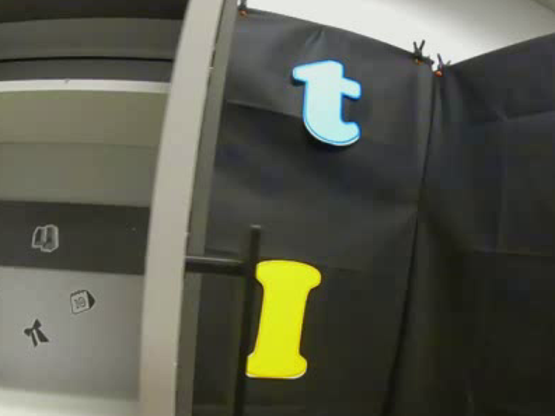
Can you tell how far point x=409, y=86 is from the camera?
1.219 meters from the camera.
Compute the norm of the vector from point x=302, y=0 to point x=428, y=245.
Best guess: 0.865 meters.
Tell me whether point x=91, y=222 is closer to the camera than point x=428, y=245. (yes/no)
Yes.
Report the point-to-point distance between point x=516, y=315 and point x=286, y=269.
It comes to 0.518 meters.
does point x=286, y=269 exceed 0.61 meters in distance from the camera
(yes/no)
Yes.
Which is nearer to the camera, would you say: point x=302, y=0 or point x=317, y=398?
Point x=317, y=398, it seems.
